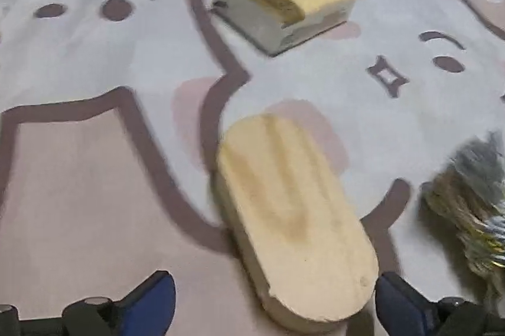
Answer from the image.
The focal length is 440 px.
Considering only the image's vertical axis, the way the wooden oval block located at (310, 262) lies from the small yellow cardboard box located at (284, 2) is down.
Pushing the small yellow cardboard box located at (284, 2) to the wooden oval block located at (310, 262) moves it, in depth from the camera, closer
